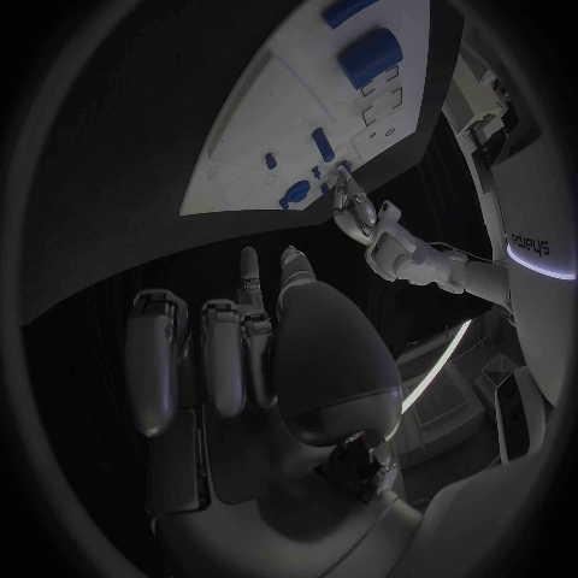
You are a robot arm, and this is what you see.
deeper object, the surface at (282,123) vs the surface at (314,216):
the surface at (314,216)
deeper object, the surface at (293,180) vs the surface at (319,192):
the surface at (319,192)
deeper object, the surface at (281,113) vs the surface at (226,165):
the surface at (226,165)
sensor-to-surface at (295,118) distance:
14.3 centimetres
